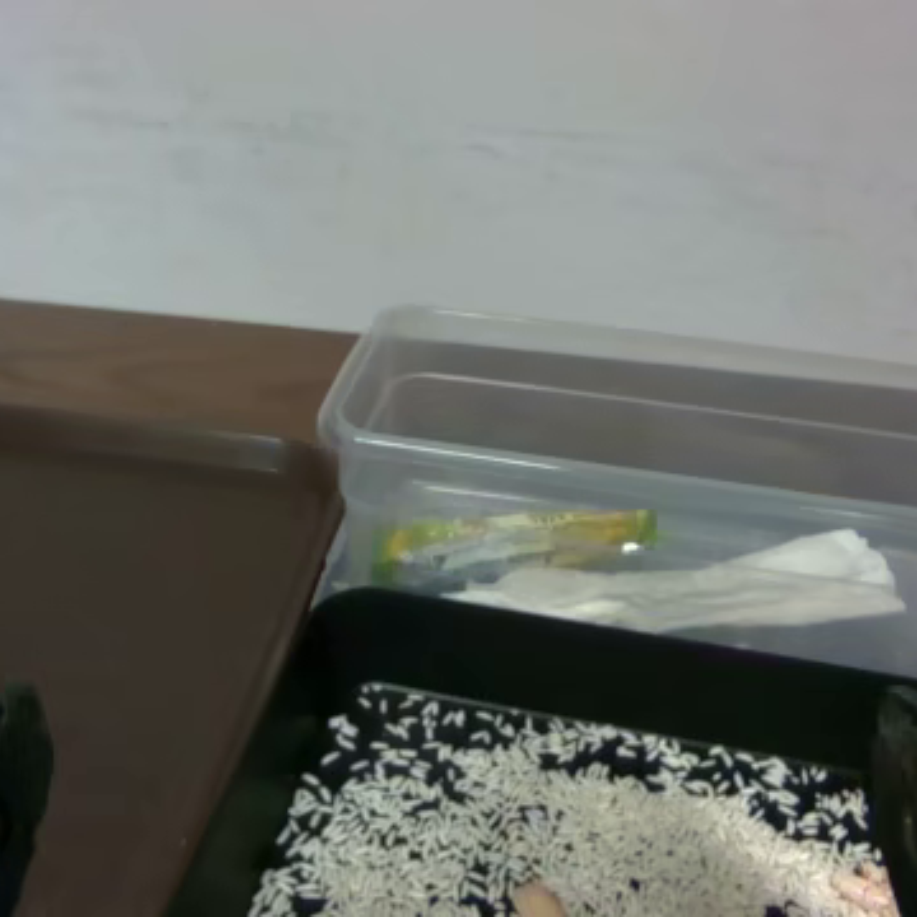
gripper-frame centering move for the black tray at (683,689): right by 8.6 cm; down by 13.2 cm
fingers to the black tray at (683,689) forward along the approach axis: 16.8 cm
